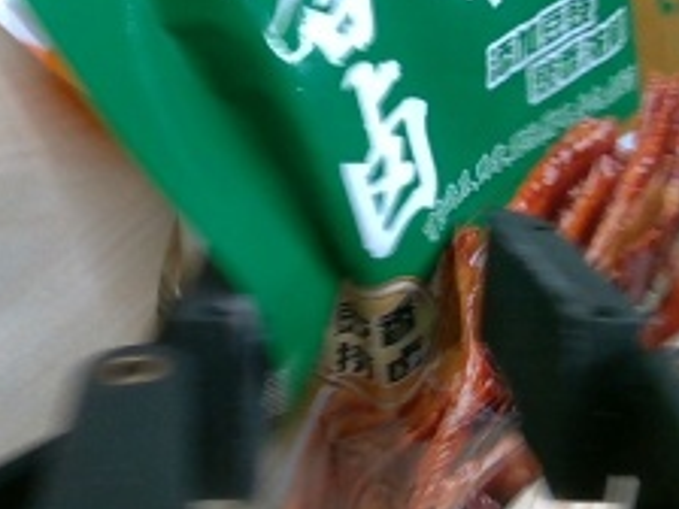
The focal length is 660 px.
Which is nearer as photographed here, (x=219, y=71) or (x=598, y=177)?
(x=219, y=71)

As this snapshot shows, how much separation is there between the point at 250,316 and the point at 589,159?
0.081 m

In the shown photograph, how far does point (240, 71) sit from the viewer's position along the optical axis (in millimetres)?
96

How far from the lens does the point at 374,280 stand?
0.097 meters

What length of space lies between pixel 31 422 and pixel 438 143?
10.6 cm

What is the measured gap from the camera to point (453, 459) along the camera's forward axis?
0.109m

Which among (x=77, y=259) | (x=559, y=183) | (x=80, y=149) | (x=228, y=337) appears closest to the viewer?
(x=228, y=337)

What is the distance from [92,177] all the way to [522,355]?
0.488 ft

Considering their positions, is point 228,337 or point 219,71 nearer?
point 228,337

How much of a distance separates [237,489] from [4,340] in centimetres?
9.7

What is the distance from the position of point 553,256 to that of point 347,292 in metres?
0.030

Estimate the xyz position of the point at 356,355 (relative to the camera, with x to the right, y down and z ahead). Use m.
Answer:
(0.003, 0.017, 0.112)

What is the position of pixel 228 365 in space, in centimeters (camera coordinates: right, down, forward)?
(-1.3, 1.3, 7.6)

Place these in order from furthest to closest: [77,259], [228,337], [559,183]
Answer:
[77,259], [559,183], [228,337]

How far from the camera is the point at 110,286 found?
174mm

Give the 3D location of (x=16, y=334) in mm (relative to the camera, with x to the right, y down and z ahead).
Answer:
(-76, 19, 153)

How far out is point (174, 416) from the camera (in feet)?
0.201

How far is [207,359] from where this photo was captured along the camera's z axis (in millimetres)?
76

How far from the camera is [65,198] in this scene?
0.184 metres

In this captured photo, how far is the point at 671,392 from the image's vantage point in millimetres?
67

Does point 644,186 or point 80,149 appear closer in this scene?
point 644,186

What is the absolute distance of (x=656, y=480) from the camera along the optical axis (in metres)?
0.067

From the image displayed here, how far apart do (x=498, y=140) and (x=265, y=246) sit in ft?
0.153
